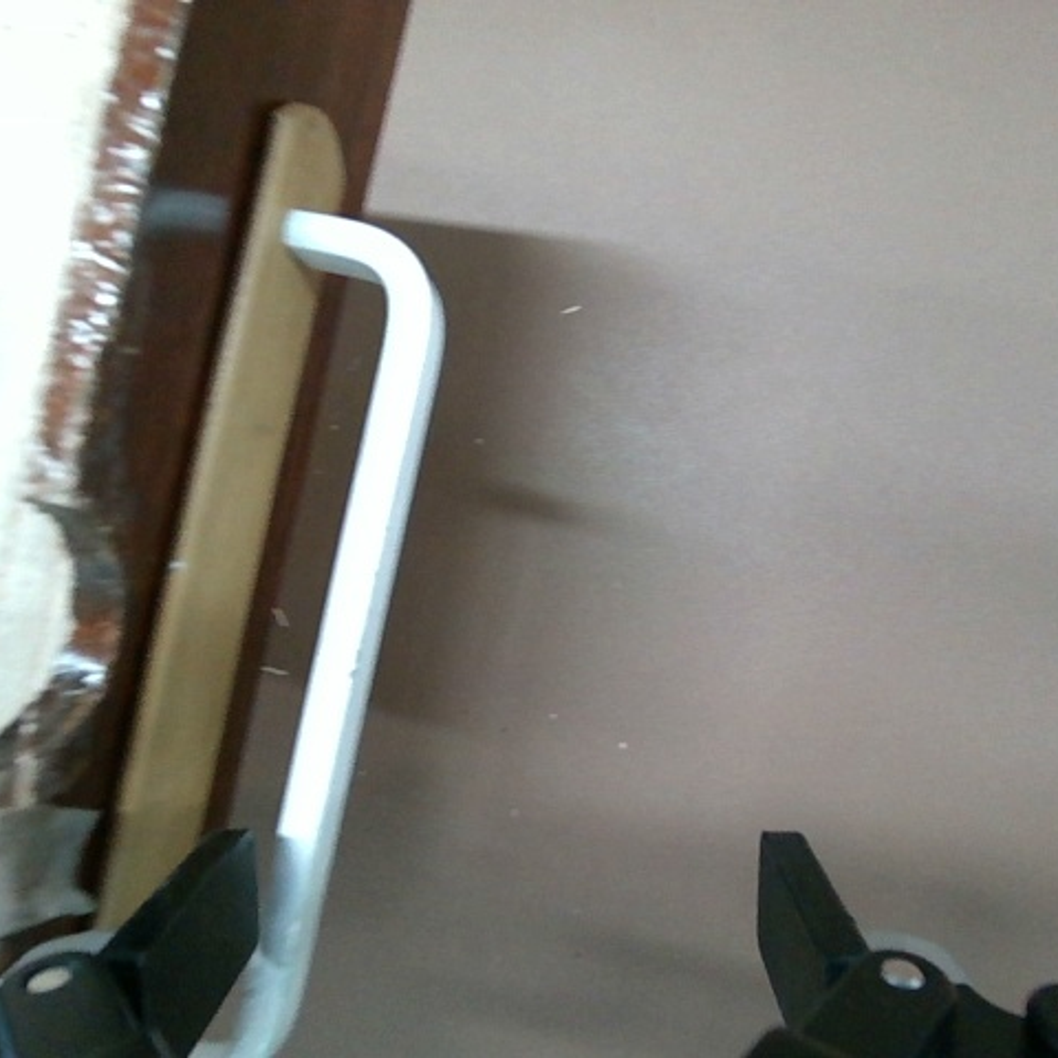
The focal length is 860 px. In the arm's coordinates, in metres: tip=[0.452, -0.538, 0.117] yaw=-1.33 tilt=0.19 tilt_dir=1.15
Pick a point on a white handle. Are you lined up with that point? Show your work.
White handle: at (329, 243)
Spot straight below the gripper: (593, 732)
Offset right in the image: about -0.028 m
Offset up in the image: about 0.117 m
Image right, in the arm's axes = (cos(yaw), sin(yaw)) = (cos(-1.33), sin(-1.33)) = (0.238, -0.971)
Image up, in the arm's axes = (-sin(yaw), cos(yaw)) = (0.971, 0.238)
Move = offset right * image right + offset up * image up = -0.028 * (0.238, -0.971) + 0.117 * (0.971, 0.238) = (0.107, 0.055) m
Goal = tip + move = (0.452, -0.538) + (0.107, 0.055) = (0.559, -0.483) m
Length of the move = sqrt(0.107^2 + 0.055^2) = 0.120 m
Lined up (within 0.02 m)? 0.120 >= 0.02, so no
